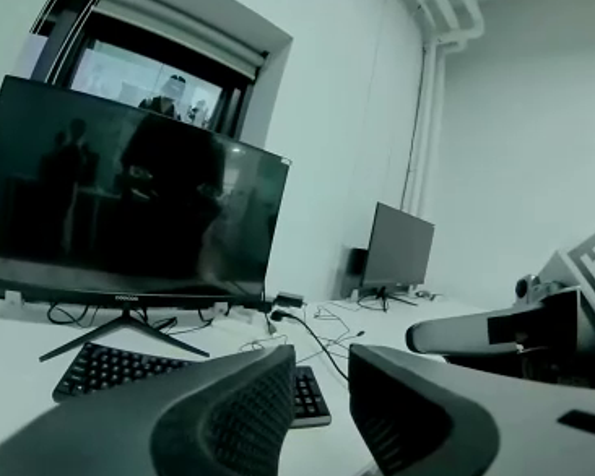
Q1. Is a wide black monitor in the frame?
A1. Yep

Q2. what depth is the spot at [243, 65] at
(Unit: cm) Answer in a sentence.
A2. In this image, the depth of the spot at [243, 65] is roughly 91.7 cm.

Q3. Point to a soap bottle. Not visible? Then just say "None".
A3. None

